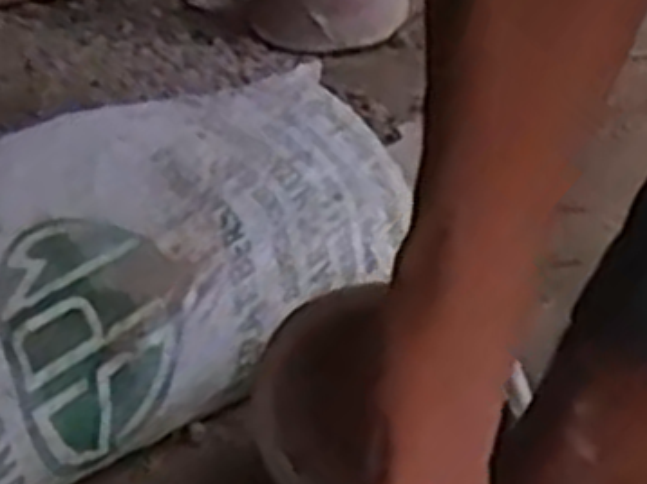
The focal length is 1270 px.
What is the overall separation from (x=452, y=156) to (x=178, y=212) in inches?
36.39

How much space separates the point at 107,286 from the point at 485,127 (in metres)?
0.88

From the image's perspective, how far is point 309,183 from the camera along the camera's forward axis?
1.40m

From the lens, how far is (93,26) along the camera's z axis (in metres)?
2.10

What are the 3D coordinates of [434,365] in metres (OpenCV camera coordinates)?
(0.041, 0.047, 0.480)

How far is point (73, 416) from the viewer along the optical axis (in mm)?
1215

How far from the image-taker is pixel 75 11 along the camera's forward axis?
2170mm

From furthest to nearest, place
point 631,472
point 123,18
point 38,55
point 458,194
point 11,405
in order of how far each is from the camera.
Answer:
point 123,18 → point 38,55 → point 11,405 → point 631,472 → point 458,194

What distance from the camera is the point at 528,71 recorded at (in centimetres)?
45.7

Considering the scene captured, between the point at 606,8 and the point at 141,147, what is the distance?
1.05 meters

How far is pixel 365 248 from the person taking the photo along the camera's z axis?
137.6 cm

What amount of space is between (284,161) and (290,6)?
83.0 cm

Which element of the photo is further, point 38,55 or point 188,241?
point 38,55

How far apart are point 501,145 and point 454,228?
34mm

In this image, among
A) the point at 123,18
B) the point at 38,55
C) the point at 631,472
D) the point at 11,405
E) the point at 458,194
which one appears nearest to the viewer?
the point at 458,194

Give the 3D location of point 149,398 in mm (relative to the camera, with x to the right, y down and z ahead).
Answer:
(-173, 155, 1252)

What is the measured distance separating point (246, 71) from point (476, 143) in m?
1.53

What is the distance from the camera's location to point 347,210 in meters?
1.39

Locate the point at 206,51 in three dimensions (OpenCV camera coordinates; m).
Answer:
(-0.184, -0.297, 2.019)

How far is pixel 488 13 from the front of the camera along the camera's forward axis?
1.478ft

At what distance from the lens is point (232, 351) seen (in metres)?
1.30

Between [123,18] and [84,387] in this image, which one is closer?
[84,387]
